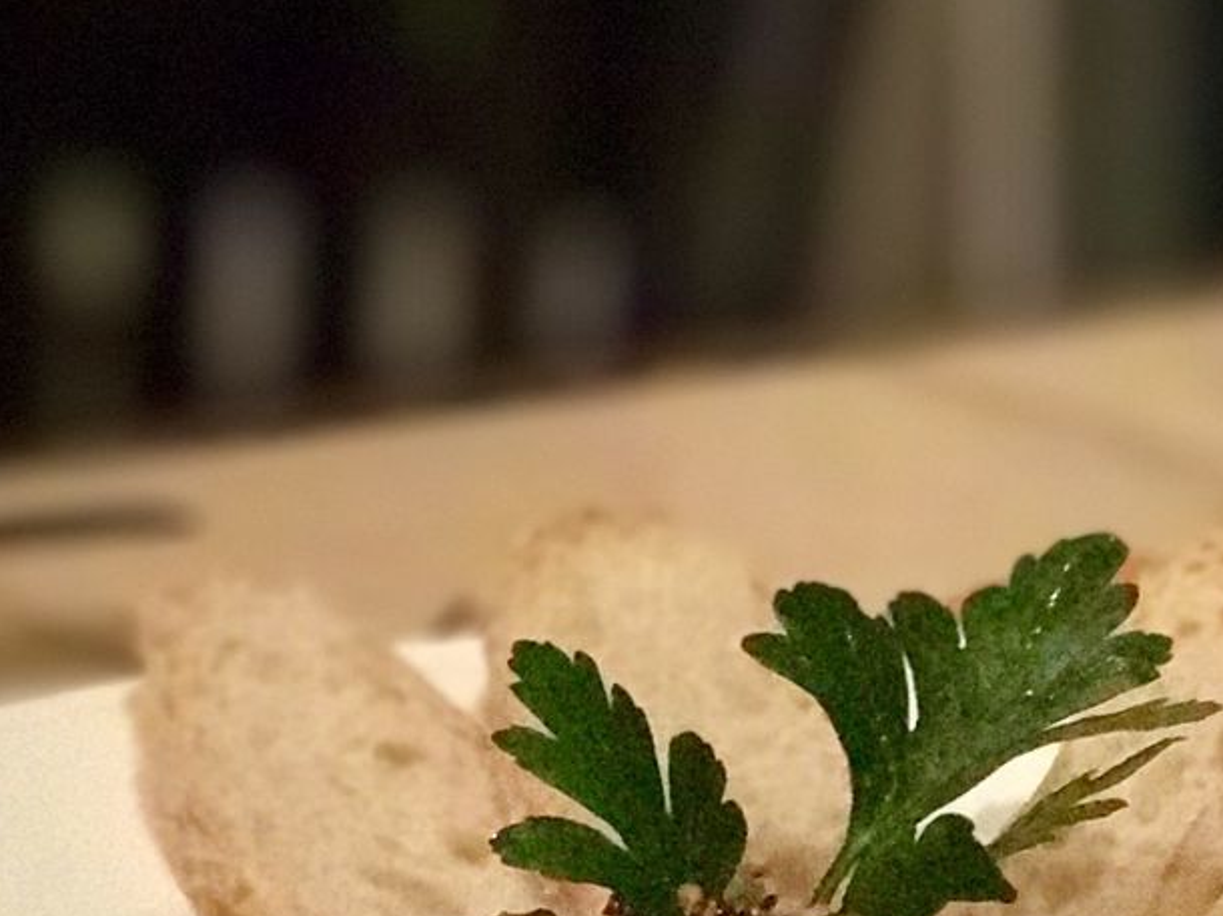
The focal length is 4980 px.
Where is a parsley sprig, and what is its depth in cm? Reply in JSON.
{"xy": [883, 724], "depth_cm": 50.7}
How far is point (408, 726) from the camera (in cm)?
63.4
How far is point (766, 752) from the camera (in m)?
0.625
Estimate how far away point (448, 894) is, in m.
0.601
